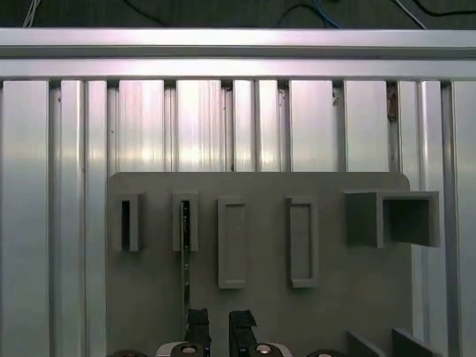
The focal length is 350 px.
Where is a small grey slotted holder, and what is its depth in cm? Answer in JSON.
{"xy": [305, 249], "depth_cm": 22.6}
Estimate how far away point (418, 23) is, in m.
1.123
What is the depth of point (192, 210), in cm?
21.1
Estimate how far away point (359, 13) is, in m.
1.113
